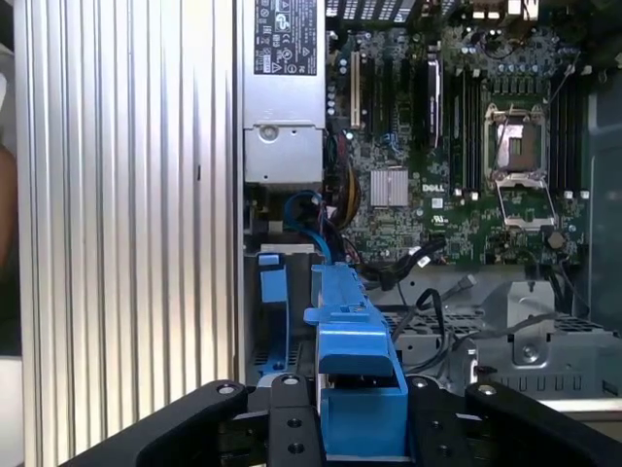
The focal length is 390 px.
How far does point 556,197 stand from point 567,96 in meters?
0.120

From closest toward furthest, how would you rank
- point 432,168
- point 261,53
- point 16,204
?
point 261,53 < point 432,168 < point 16,204

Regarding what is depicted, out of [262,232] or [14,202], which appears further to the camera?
[14,202]

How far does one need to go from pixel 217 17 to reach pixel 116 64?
0.137m

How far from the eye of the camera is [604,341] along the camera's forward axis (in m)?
0.389

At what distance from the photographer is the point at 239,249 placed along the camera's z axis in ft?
1.004

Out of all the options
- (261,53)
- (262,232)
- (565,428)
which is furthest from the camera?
(262,232)

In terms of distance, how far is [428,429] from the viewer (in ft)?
0.297

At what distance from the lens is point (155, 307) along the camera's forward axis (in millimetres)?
477

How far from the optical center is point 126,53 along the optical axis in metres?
0.466

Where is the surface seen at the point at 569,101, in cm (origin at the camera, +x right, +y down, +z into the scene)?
(30.8, -16.3, 45.4)

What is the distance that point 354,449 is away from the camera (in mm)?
102

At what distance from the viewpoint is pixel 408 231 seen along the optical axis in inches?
18.04

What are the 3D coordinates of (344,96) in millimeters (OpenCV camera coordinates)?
(38, -164, 444)

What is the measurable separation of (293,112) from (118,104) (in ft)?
0.927

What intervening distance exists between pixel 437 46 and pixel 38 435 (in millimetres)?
650

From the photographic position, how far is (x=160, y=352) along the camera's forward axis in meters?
0.479

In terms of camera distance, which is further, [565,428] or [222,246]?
[222,246]

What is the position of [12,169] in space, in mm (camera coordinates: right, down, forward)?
(-412, -94, 522)

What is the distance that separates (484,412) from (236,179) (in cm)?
24.5

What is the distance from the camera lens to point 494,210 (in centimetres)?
46.1

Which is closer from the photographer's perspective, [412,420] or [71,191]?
[412,420]

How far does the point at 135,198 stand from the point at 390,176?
1.017ft
